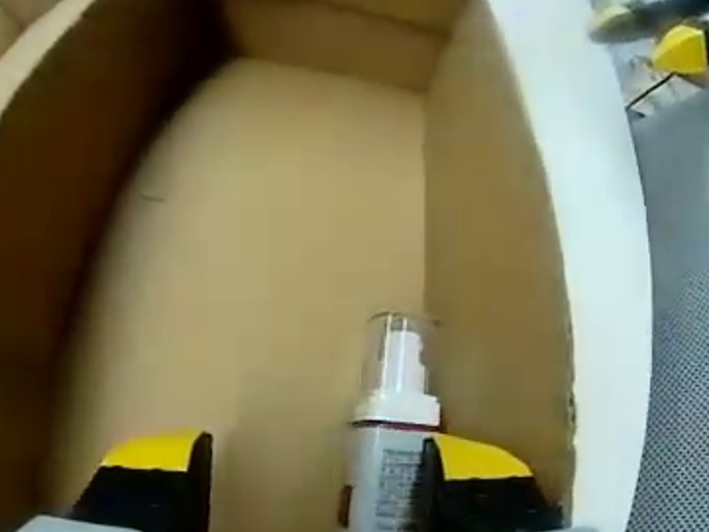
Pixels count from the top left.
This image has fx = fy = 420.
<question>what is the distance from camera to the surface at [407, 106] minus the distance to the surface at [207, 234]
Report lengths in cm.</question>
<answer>6.1</answer>
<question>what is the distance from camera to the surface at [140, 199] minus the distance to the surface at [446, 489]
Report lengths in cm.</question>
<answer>8.7</answer>
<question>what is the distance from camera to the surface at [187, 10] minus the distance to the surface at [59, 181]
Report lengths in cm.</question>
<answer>5.4</answer>
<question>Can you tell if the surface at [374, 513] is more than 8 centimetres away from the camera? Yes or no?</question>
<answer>Yes.</answer>
